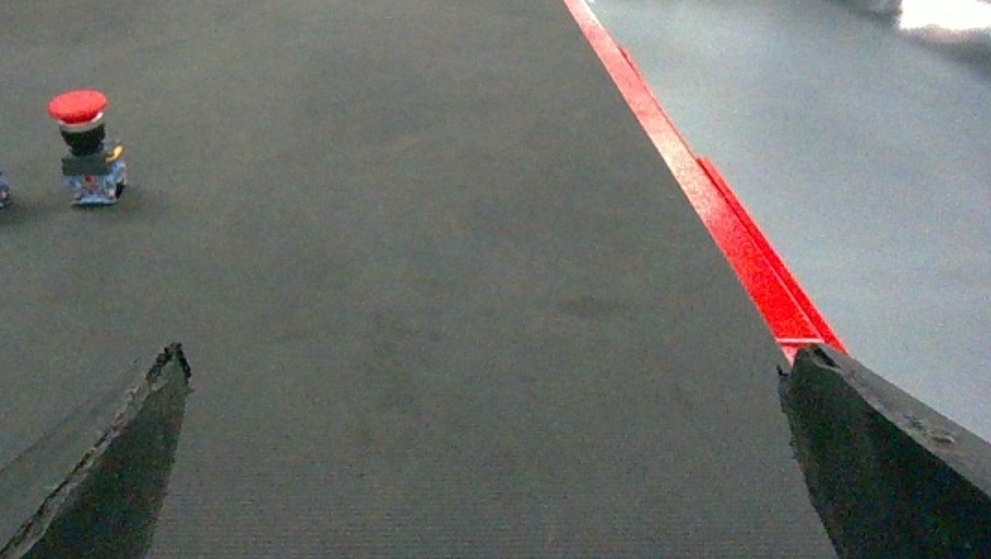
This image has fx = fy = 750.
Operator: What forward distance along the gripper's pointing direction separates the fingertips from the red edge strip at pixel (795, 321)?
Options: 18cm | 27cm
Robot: 27cm
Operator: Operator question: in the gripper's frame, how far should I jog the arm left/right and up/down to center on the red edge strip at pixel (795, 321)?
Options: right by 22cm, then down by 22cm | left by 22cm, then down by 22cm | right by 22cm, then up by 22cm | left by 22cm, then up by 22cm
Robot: right by 22cm, then down by 22cm
